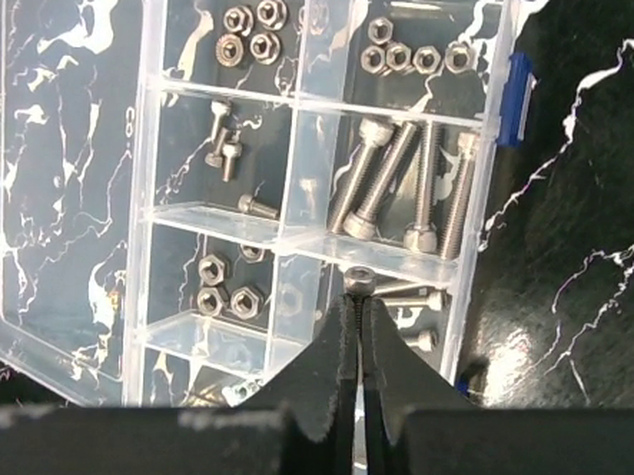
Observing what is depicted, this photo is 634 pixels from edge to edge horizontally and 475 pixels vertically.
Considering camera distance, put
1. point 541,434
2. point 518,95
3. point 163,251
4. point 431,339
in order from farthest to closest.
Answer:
point 163,251, point 431,339, point 518,95, point 541,434

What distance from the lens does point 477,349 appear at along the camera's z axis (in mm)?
214

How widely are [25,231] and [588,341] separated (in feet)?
0.93

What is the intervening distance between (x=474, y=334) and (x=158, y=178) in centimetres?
16.1

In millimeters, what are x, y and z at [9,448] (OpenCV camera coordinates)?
(-18, 12, 34)

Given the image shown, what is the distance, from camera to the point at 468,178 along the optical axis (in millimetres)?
197

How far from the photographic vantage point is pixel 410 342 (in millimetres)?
220

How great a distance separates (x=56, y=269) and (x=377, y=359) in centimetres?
25.6

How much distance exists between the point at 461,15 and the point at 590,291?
0.11 metres

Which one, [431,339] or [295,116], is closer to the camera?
[295,116]

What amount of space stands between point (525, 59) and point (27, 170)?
0.850 feet

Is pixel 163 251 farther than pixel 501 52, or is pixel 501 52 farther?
pixel 163 251

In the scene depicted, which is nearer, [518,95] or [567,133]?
[518,95]

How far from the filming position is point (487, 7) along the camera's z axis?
19.5 centimetres

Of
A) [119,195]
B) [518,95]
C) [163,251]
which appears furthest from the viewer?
[119,195]

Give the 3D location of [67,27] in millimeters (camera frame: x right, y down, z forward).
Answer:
(-120, -102, 281)

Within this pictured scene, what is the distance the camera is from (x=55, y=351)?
315 mm

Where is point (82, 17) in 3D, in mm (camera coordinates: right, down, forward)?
(-112, -105, 277)

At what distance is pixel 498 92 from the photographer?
16.1 cm

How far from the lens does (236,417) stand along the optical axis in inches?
1.34

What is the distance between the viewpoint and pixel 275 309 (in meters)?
0.21

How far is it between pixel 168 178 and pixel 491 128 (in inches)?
6.26

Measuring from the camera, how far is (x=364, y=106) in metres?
0.21
